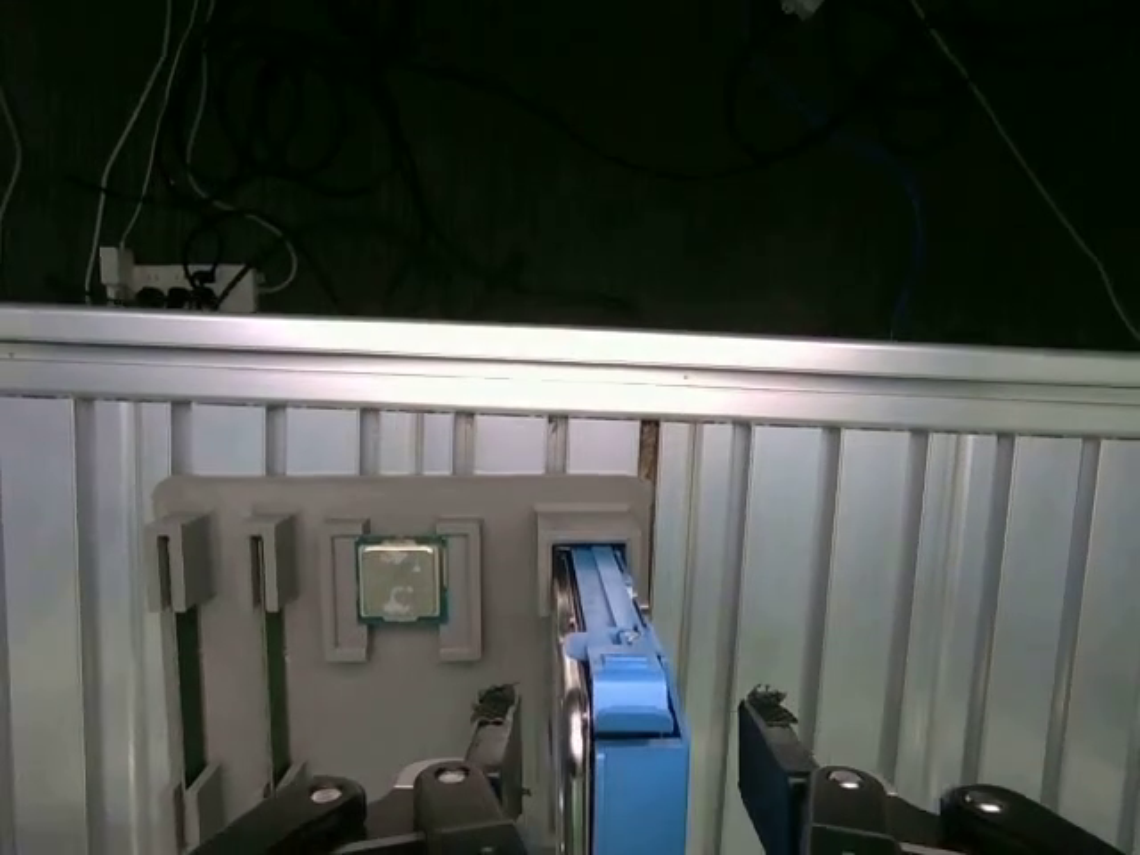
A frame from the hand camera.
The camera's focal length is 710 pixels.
| less depth (the grey fixture vs the disk) | the disk |
| width (the processor chip) | 3 cm |
| the processor chip depth | 29 cm |
